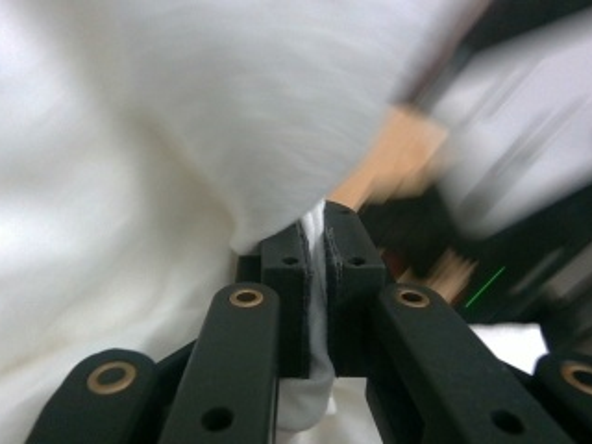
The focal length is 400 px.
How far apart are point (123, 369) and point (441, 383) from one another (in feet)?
0.145

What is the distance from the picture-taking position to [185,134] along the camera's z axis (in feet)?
0.415

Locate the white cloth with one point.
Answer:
(106, 158)

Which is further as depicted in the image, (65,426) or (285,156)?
(285,156)

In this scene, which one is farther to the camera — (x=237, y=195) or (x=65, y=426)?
(x=237, y=195)

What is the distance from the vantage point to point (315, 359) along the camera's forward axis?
0.090 metres

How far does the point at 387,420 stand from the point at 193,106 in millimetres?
101

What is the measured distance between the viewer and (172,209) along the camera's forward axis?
148 mm

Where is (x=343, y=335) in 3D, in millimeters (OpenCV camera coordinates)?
(9, 23, 80)

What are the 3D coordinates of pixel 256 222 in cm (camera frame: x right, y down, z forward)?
(-1.1, 0.0, 11.1)

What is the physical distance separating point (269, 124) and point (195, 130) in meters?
0.024

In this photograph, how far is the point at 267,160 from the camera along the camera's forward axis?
0.123 metres

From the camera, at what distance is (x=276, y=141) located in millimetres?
124

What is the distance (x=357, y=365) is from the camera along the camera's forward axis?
8.2 centimetres

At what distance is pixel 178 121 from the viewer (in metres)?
0.125

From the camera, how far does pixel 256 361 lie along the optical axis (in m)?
0.056

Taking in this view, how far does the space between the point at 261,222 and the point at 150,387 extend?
2.48 inches
